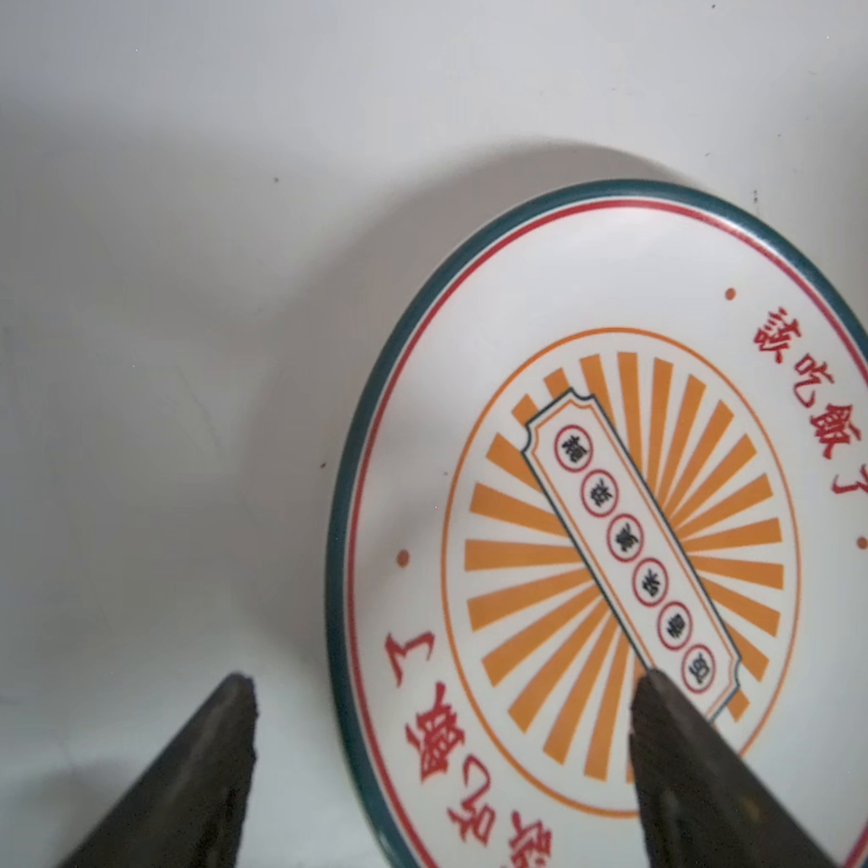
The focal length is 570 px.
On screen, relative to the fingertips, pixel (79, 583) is higher.
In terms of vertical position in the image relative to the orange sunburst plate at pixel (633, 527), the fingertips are further down.
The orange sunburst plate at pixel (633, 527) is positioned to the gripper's right.
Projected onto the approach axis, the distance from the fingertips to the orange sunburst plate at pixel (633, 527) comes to 0.053 m.
